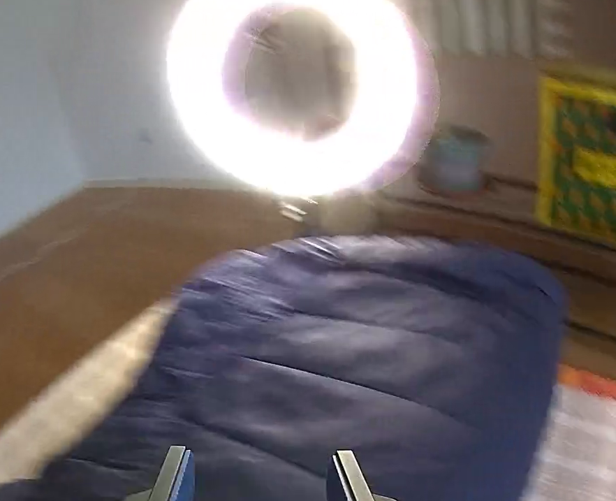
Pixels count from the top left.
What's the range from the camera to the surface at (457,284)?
12.5 inches
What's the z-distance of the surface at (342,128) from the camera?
17.7 inches
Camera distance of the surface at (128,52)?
70.9 inches
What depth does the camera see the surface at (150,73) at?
70.7 inches
